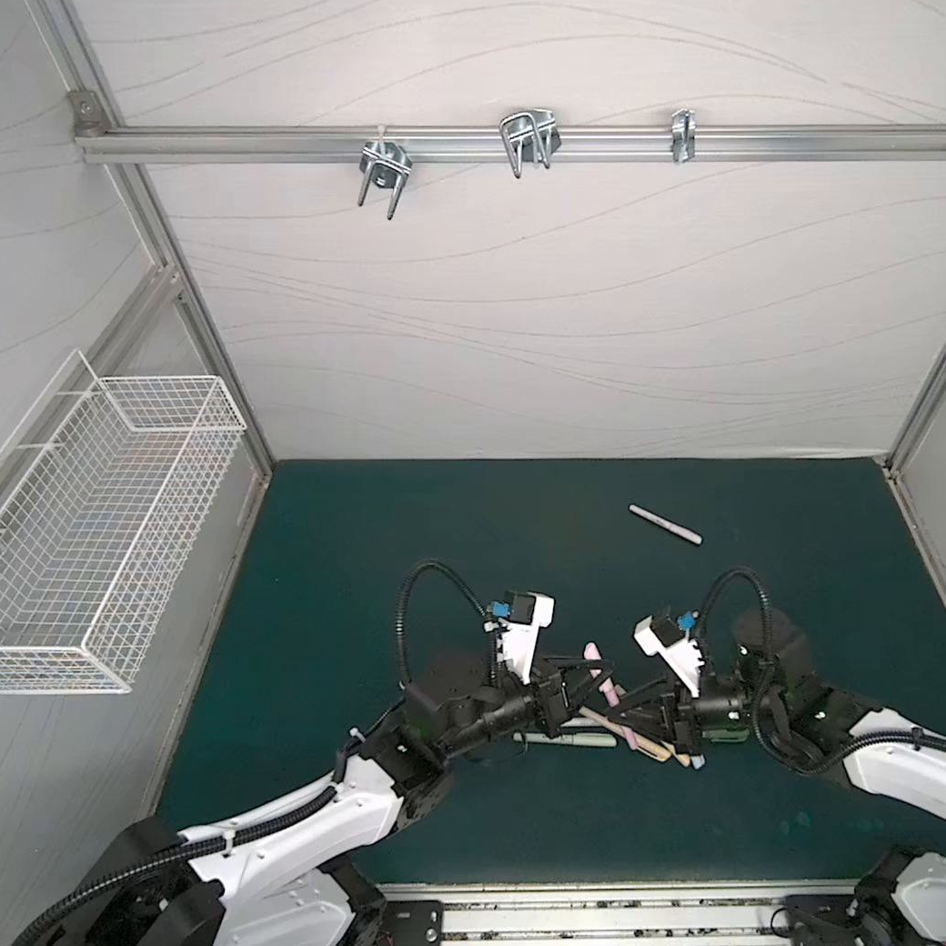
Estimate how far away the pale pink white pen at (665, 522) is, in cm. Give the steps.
Physical span ≈ 14.4 cm
Edges: (628, 504), (702, 541)
Span in pixels = √((702 − 628)² + (541 − 504)²) = 83 px
Focal length ≈ 670 px
Distance from the camera = focal length × physical span ÷ span in pixels = 670 × 14.4 ÷ 83 = 116.2 cm
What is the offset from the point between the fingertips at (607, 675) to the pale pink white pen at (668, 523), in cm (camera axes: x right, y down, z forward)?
13.5, -17.1, 40.3
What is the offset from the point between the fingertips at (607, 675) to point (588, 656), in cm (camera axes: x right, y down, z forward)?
-2.1, -2.4, -1.0
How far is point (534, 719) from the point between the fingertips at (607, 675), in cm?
10.4
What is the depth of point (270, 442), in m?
1.24
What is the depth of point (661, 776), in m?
0.87
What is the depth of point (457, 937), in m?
0.76
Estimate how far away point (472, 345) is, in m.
1.09
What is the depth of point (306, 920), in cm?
58.4
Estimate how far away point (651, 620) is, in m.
0.72
